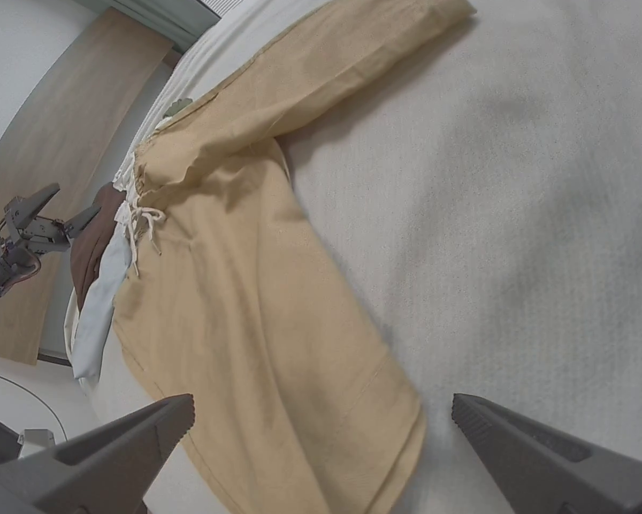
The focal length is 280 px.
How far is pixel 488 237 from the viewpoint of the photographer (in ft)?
0.323

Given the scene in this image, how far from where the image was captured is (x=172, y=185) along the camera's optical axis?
0.952 feet

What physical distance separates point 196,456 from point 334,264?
0.169 metres

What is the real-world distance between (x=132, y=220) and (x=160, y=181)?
0.098 meters

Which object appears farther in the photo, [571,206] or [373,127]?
[373,127]

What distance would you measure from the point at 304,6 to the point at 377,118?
0.354 metres

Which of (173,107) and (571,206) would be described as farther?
(173,107)

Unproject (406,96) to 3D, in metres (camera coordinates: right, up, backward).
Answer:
(0.052, 0.097, -0.150)

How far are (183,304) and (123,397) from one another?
0.184 meters

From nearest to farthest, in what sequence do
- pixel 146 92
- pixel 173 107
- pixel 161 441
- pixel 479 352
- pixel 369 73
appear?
1. pixel 161 441
2. pixel 479 352
3. pixel 369 73
4. pixel 173 107
5. pixel 146 92

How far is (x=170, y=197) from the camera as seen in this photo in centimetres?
32.9

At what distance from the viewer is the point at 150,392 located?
0.768 ft

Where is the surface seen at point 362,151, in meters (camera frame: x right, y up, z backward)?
(0.025, 0.063, -0.159)

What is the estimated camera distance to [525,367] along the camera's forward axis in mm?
77

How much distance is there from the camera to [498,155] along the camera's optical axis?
0.104 meters

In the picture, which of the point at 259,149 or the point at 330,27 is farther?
the point at 330,27

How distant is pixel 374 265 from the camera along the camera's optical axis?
129mm

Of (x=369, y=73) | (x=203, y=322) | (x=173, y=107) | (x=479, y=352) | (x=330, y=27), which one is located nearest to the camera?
(x=479, y=352)

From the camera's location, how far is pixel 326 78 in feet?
0.705

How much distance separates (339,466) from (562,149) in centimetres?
15.6

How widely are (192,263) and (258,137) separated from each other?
136mm

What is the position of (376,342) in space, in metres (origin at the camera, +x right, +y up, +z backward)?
(0.023, -0.036, -0.111)

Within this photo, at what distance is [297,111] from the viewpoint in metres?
0.177
